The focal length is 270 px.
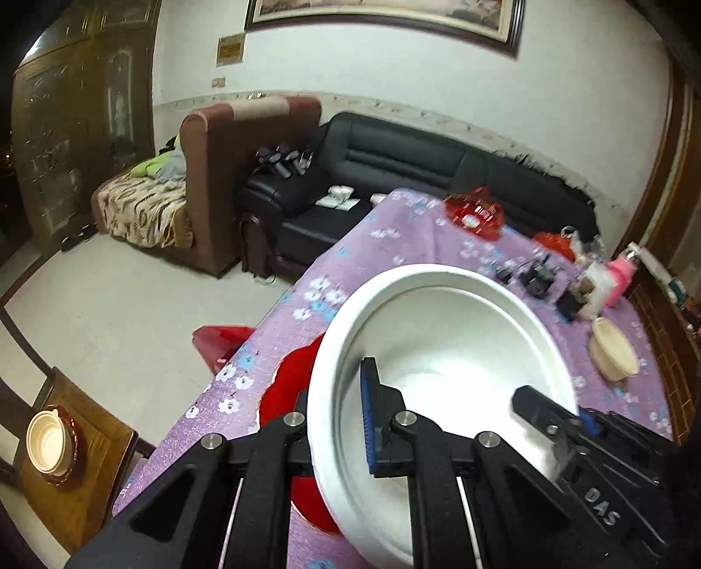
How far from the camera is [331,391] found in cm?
8.6

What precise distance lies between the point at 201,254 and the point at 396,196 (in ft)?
3.71

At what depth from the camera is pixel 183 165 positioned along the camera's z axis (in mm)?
1423

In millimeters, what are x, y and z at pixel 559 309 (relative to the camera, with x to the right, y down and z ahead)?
(425, 29, 423)

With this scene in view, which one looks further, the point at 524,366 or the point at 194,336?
the point at 194,336

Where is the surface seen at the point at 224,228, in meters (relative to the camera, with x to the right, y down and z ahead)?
(-0.645, -0.339, 1.247)

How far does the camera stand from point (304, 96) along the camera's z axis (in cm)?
139.2

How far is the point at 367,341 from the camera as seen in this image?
12.8cm

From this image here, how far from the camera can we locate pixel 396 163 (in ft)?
4.50

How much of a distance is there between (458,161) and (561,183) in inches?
27.97

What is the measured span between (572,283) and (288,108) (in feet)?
4.94

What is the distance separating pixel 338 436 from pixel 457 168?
1.52m

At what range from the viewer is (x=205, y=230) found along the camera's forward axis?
1175mm

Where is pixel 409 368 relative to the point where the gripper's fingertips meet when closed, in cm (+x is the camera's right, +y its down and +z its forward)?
(3.5, 0.9, 2.0)

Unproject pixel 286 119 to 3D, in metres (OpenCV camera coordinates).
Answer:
(-0.348, -0.968, 1.226)

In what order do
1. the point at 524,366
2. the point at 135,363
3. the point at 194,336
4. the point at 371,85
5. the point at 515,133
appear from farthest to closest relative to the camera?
the point at 371,85 → the point at 515,133 → the point at 135,363 → the point at 194,336 → the point at 524,366

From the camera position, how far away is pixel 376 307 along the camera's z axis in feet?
0.42

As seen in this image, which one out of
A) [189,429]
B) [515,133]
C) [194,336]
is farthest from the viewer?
[515,133]

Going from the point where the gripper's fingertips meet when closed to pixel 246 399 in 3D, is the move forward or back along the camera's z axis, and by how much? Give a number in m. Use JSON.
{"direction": "forward", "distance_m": 0.102}

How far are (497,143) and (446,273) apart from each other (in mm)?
1698

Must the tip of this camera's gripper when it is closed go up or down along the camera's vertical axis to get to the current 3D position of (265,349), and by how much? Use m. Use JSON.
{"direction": "down", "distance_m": 0.025}

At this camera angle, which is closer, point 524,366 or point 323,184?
point 524,366

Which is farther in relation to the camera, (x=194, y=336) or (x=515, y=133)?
(x=515, y=133)

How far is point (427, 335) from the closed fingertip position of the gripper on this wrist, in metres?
0.05

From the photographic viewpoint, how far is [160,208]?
1191 mm

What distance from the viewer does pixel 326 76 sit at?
1369 millimetres

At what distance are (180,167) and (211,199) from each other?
755mm
